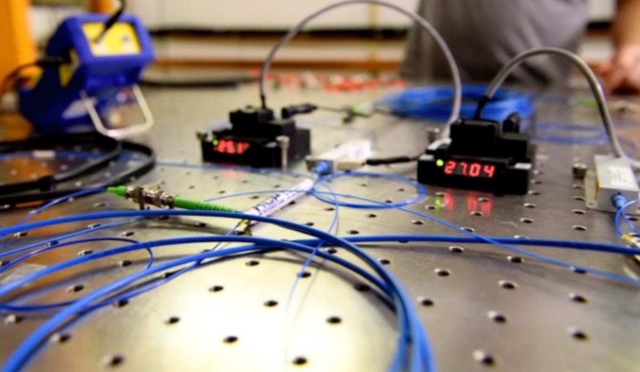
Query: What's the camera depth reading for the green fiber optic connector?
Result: 0.442 m
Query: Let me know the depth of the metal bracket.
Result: 0.675 m
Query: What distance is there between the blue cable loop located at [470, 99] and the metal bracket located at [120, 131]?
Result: 0.335 m
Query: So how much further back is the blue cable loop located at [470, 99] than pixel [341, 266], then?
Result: 0.376 m
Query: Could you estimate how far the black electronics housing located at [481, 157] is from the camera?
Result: 0.485 m
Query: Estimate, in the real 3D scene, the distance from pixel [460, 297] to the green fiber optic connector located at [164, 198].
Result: 0.174 m
